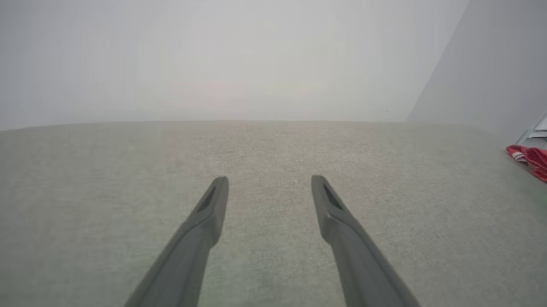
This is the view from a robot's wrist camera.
point (306, 139) observed depth: 32.0 cm
sensor-to-point (51, 276) distance: 14.4 cm
closest between point (118, 98) and point (343, 233): point (343, 233)
which farther point (460, 35) or point (73, 245): point (460, 35)
distance camera to point (348, 62): 53.2 cm
spatial distance point (118, 98) to point (306, 139): 41.7 cm
